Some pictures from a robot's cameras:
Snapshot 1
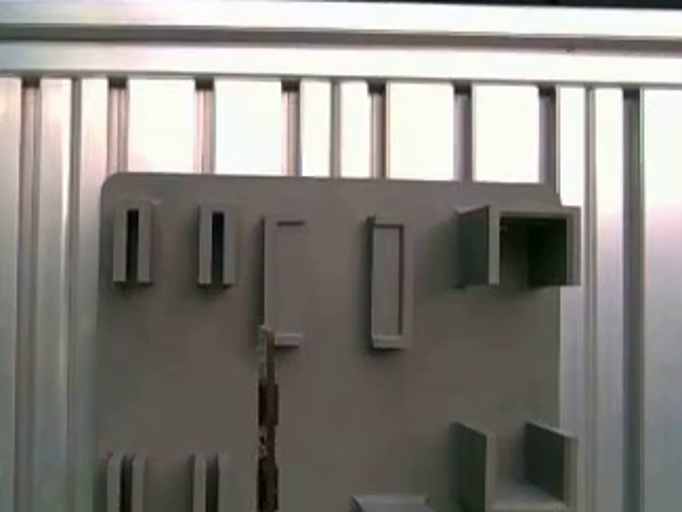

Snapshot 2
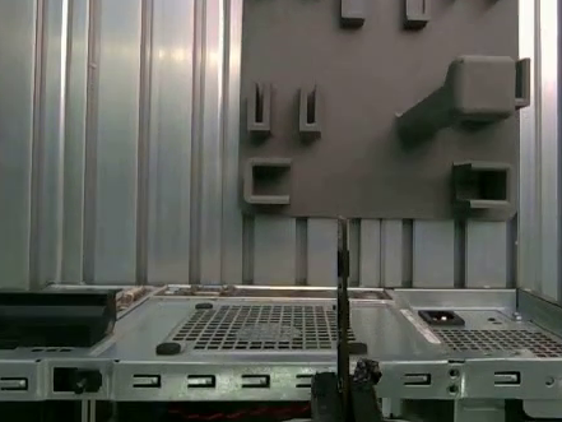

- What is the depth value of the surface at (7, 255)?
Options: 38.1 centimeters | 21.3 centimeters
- 38.1 centimeters
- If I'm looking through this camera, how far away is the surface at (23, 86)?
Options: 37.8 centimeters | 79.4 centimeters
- 37.8 centimeters
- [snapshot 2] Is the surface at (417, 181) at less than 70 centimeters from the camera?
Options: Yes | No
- Yes
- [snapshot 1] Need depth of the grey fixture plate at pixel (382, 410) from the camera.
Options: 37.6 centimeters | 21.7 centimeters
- 37.6 centimeters
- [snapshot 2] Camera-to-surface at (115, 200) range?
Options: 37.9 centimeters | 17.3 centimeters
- 37.9 centimeters
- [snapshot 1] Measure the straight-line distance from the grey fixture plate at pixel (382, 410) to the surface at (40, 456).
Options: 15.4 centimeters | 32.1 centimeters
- 15.4 centimeters
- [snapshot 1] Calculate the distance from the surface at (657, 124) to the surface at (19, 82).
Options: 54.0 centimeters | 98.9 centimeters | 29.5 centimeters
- 29.5 centimeters
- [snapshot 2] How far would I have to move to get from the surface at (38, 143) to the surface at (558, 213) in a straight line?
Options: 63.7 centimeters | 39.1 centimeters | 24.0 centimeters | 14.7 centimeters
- 39.1 centimeters
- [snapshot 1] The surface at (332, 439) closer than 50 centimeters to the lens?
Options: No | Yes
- Yes
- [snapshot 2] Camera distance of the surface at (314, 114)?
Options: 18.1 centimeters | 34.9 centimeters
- 34.9 centimeters
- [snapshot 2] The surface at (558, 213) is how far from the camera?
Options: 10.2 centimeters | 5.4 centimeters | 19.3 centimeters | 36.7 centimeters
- 36.7 centimeters
